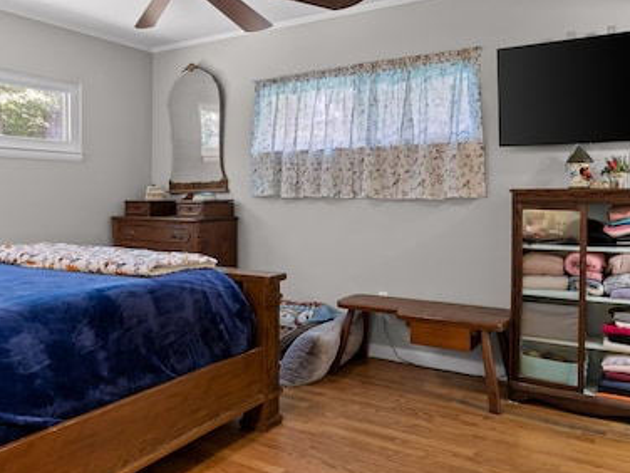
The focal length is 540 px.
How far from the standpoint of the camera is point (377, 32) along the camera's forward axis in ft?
12.4

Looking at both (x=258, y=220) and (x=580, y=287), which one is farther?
(x=258, y=220)

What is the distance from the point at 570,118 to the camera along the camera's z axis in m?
3.05

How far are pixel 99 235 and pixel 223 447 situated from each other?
272cm

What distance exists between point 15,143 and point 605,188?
4.00 meters

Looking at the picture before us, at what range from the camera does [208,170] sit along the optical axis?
15.5 ft

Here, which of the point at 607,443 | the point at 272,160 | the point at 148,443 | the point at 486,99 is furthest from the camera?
the point at 272,160

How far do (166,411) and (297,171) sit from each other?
92.0 inches

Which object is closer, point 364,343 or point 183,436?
point 183,436

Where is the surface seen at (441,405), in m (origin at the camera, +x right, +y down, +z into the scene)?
(0.71, 0.93, 3.09)

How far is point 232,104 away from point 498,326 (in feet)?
9.31

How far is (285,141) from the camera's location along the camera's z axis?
4.23 meters

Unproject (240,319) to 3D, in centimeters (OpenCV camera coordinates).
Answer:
(-36, 40, 267)

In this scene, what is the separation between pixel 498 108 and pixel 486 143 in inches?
9.2

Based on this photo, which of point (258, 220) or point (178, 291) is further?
point (258, 220)

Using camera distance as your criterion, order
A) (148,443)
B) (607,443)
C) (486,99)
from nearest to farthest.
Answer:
(148,443) < (607,443) < (486,99)

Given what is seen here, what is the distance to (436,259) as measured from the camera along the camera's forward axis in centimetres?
367

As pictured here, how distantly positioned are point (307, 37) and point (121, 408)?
3054mm

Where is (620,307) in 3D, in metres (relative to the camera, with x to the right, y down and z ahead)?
(1.68, 0.38, 2.98)

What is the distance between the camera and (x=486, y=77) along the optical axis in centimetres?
340

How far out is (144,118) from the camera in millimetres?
5040

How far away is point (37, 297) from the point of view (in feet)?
6.43

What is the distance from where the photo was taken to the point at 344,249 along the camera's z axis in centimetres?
406
